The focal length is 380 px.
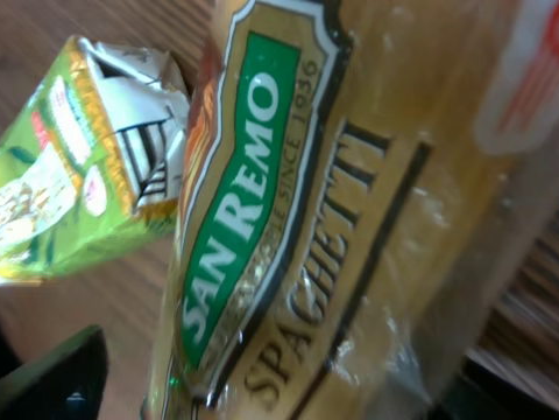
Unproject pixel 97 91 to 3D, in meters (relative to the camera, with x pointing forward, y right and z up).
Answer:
(0.098, -0.049, 0.032)

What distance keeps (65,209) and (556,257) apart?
0.462ft

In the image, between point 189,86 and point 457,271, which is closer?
point 457,271

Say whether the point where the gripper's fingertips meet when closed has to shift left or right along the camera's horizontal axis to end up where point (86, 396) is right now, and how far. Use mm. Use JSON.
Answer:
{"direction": "left", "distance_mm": 36}

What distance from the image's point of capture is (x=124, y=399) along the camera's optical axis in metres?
0.202

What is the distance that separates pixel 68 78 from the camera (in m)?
0.103

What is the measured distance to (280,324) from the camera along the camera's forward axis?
0.215 feet

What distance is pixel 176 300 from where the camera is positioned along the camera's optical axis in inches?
3.25

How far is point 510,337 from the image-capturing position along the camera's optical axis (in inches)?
3.85

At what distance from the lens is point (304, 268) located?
0.061 m

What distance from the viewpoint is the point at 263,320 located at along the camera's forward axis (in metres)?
0.067

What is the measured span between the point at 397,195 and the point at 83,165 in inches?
3.75

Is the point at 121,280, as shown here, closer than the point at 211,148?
No

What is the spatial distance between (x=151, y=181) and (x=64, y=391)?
0.176 feet

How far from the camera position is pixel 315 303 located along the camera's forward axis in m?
0.062

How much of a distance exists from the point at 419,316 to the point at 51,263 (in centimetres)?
13.3

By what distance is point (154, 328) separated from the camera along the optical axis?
0.172 metres

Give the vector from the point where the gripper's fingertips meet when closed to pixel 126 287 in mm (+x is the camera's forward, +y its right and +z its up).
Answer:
(81, -66, -3)

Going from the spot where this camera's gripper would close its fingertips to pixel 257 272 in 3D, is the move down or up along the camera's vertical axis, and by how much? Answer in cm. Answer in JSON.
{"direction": "up", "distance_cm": 2.3}

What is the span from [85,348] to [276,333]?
46mm

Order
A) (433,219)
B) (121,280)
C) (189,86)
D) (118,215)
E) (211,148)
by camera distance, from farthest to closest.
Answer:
(121,280)
(189,86)
(118,215)
(211,148)
(433,219)

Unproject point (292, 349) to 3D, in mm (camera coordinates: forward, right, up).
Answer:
(65, 2, -24)

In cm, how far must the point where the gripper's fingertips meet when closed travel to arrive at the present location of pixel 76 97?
8.3

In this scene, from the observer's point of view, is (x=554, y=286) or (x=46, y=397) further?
(x=554, y=286)

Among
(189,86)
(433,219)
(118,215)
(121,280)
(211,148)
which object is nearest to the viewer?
(433,219)

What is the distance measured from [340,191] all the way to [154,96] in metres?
0.074

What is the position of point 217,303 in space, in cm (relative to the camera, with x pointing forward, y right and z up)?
(7.3, -1.2, -1.8)
